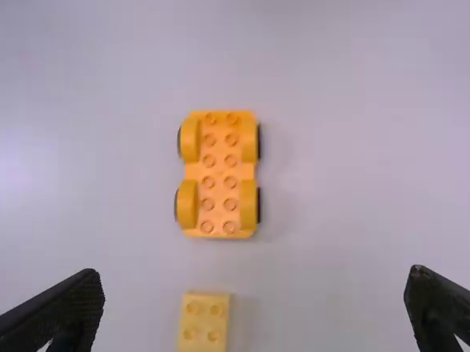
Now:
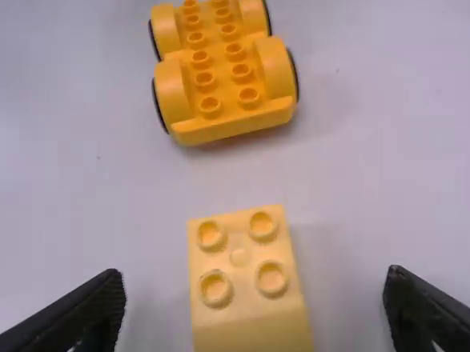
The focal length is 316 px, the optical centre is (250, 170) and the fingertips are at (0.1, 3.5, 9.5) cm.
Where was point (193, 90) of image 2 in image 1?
[198, 207]
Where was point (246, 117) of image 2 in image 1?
[225, 236]
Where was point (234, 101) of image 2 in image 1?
[220, 225]
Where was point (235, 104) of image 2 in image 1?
[220, 228]
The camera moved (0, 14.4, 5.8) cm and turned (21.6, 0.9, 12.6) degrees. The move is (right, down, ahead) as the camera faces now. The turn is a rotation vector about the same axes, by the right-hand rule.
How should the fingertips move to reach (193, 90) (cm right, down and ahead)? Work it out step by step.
In image 1: (198, 207)
Lens distortion: small
Without the rotation = (198, 207) rotated by (-21.6, -0.9, -12.6) degrees = (211, 353)
Disparity in y = 353 - 90 = 263 px
Pixels from centre = 353 - 170 = 183 px
Depth = (focal length * move down - pixels from centre * move ahead) / disparity = (316 * 14.4 - 183 * 5.8) / 263 = (4550.4 - 1061.4) / 263 = 3489 / 263 = 13.3 cm
Right of the camera = (x - centre x) * depth / focal length = (193 - 250) * 13.3 / 316 = -2.4 cm
Down from the camera = (y - centre y) * depth / focal length = (90 - 170) * 13.3 / 316 = -3.4 cm
From the fingertips = (right, down, depth) - fingertips = (-2.4, -3.4, 13.3) - (0.1, 3.5, 9.5) = (-2.5, -6.9, 3.8) cm
Between the fingers? no
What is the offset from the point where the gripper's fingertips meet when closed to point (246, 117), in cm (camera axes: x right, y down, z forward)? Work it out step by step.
In image 1: (225, 236)
Lens distortion: small
Without the rotation = (225, 236) rotated by (-21.6, -0.9, -12.6) degrees = (248, 383)
Disparity in y = 383 - 117 = 266 px
Pixels from centre = 383 - 170 = 213 px
Depth = (focal length * move down - pixels from centre * move ahead) / disparity = (316 * 14.4 - 213 * 5.8) / 266 = (4550.4 - 1235.4) / 266 = 3315 / 266 = 12.5 cm
Right of the camera = (x - centre x) * depth / focal length = (246 - 250) * 12.5 / 316 = -0.2 cm
Down from the camera = (y - centre y) * depth / focal length = (117 - 170) * 12.5 / 316 = -2.1 cm
From the fingertips = (right, down, depth) - fingertips = (-0.2, -2.1, 12.5) - (0.1, 3.5, 9.5) = (-0.3, -5.6, 3.0) cm
Between the fingers? no
